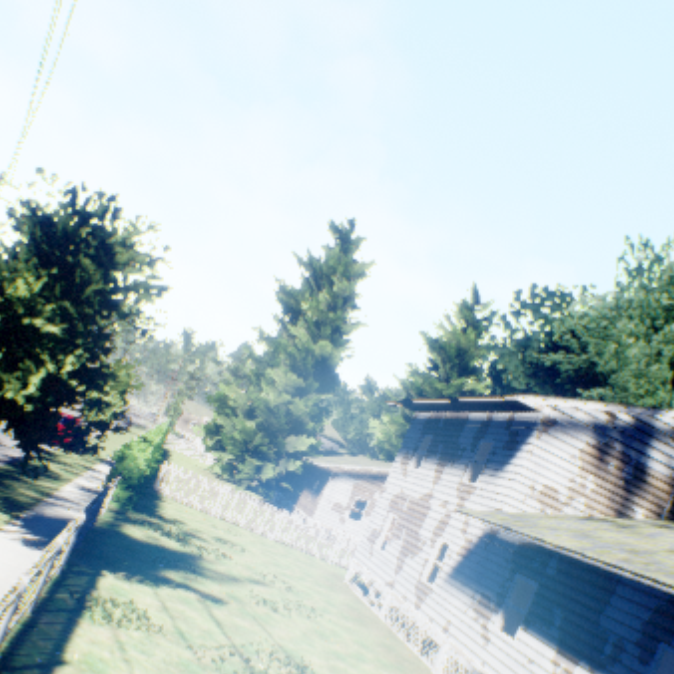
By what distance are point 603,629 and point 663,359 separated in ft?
80.3

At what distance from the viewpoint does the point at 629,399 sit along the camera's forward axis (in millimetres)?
32381

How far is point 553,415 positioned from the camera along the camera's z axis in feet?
59.9

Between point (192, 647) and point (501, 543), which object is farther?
point (501, 543)

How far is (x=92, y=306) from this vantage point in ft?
40.6

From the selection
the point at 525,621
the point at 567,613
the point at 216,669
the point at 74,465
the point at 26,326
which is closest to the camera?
the point at 216,669

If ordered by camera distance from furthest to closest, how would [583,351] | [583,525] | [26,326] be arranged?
[583,351] > [583,525] > [26,326]

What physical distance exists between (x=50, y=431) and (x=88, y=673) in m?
5.96

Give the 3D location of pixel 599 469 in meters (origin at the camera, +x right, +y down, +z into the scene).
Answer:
(7.70, 3.98, 18.43)

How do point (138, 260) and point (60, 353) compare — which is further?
point (138, 260)

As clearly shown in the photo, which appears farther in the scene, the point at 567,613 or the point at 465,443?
the point at 465,443

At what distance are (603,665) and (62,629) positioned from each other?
32.6 feet

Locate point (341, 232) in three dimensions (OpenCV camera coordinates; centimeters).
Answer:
(42, -871, 5944)

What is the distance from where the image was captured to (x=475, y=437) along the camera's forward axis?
70.1 feet

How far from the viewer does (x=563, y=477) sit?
18126 mm

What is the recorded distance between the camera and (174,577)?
1547 cm

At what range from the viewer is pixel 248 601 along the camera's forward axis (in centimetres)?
1616

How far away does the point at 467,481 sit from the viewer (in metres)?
20.4

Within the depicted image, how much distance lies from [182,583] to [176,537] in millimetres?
5093

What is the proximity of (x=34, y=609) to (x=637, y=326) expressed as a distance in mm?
34278

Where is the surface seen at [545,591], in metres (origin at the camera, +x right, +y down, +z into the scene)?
(4.87, 5.95, 14.11)

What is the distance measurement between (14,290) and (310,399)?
35195mm

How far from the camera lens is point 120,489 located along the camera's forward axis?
854 inches
